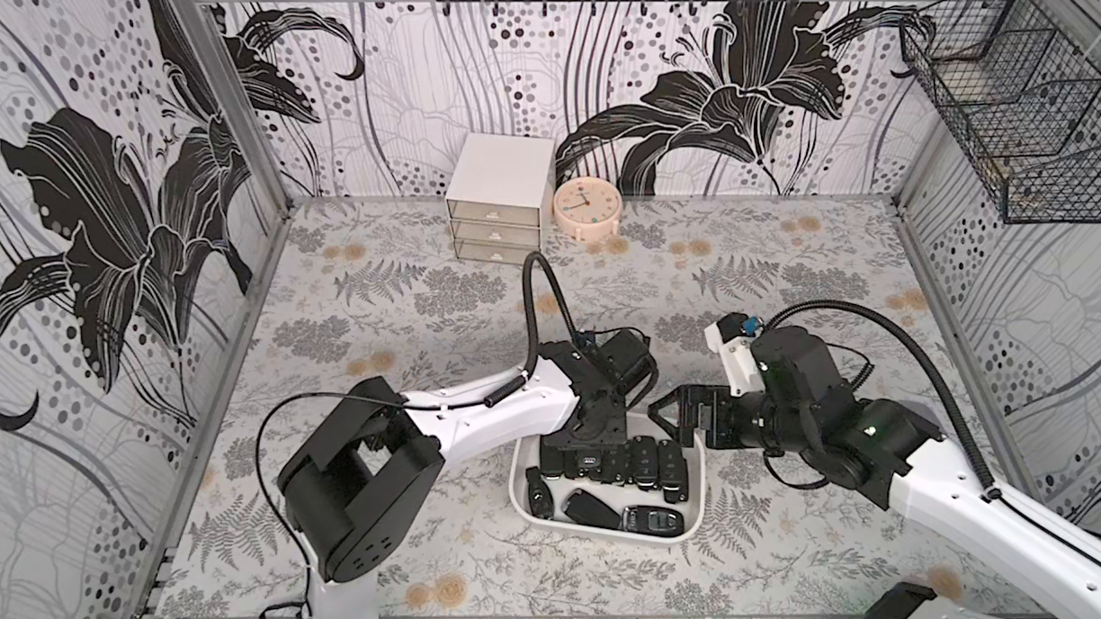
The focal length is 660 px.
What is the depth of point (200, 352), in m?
1.015
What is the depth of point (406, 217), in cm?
121.0
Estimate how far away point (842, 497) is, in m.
0.875
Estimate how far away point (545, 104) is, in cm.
111.9
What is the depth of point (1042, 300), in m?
0.938
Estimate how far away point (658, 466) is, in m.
0.872
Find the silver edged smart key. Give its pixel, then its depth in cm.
(647, 519), 84.5 cm
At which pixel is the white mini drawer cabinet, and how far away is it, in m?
(501, 186), 1.072 m
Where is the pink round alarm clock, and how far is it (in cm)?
(586, 209), 118.8 cm
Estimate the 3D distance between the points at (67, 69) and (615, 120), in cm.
76.5
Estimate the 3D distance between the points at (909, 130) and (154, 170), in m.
1.199
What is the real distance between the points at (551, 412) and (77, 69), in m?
0.664
